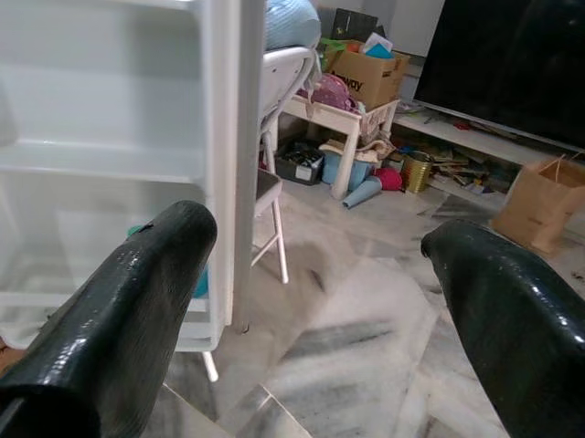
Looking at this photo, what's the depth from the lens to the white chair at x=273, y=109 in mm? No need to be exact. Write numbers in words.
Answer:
eight hundred millimetres
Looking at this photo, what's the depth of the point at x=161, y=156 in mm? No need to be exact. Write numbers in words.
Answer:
five hundred thirty millimetres
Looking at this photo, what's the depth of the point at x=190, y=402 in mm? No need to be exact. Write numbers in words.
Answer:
eight hundred fifty-seven millimetres
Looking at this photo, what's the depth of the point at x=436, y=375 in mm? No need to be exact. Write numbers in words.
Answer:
nine hundred ninety-five millimetres
